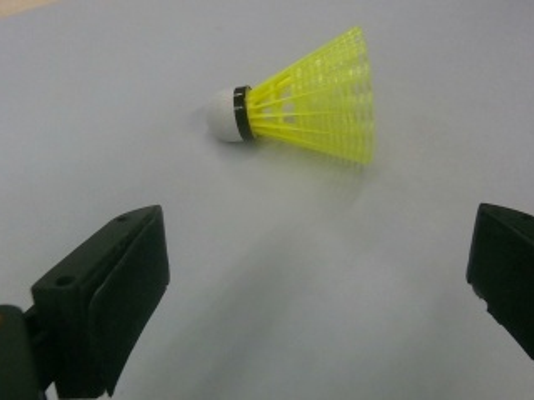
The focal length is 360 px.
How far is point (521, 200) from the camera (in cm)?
19.3
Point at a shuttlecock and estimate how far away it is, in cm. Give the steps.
Pixel: (304, 95)
Edge pixels: (217, 95), (371, 95)
Size in the image = 371 - 217 = 154 px
Physical size ≈ 7.3 cm
Depth = focal length × physical size / size in the image = 360 × 7.3 / 154 = 17.1 cm
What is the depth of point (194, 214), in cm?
16.5
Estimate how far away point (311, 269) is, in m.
0.16
